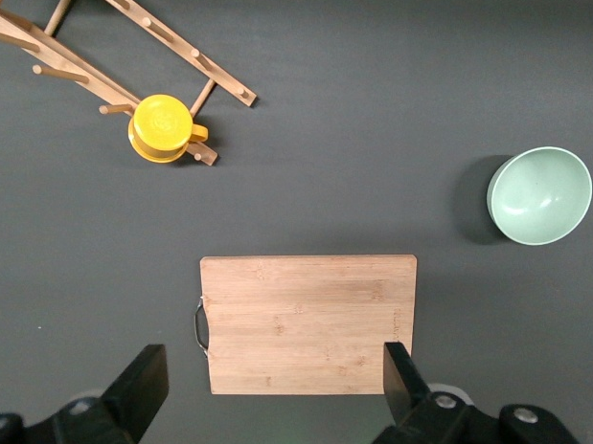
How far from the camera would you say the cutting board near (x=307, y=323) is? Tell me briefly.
58.8cm from the camera.
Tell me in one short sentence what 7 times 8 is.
Seven times eight is 56.
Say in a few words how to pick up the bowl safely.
Grip its rim gently.
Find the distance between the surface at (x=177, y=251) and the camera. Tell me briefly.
It's roughly 57.9cm from the lens.
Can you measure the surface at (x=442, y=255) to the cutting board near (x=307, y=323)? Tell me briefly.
That's roughly 23.7cm.
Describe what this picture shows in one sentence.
A robot gripper's dark fingers reach in above a grey surface holding a wooden board with a metal handle, a green bowl, and a wooden peg rack with a yellow mug on it.
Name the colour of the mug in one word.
Yellow
